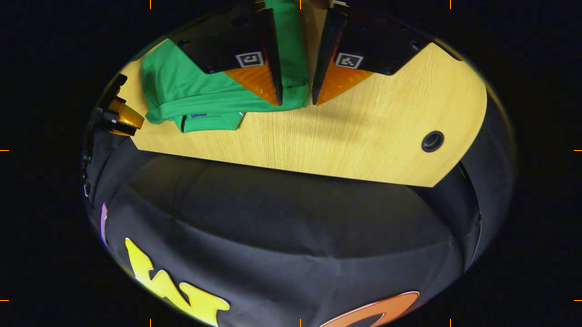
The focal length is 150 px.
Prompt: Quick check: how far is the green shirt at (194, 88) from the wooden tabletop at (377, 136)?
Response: about 292 mm

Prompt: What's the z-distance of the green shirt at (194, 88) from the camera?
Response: about 163 mm

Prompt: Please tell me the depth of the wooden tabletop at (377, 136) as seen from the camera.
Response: about 187 mm

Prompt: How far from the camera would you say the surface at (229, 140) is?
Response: about 250 mm

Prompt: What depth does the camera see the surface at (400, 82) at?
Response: about 114 mm

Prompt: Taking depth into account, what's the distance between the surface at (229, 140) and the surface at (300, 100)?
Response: about 158 mm

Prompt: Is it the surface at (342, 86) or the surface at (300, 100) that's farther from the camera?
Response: the surface at (300, 100)

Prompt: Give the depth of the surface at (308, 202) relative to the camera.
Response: about 247 mm

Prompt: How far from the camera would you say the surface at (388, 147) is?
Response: about 198 mm

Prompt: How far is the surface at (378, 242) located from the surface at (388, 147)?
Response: about 187 mm

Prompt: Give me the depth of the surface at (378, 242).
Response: about 180 mm

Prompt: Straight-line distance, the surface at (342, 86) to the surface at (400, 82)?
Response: about 98 mm

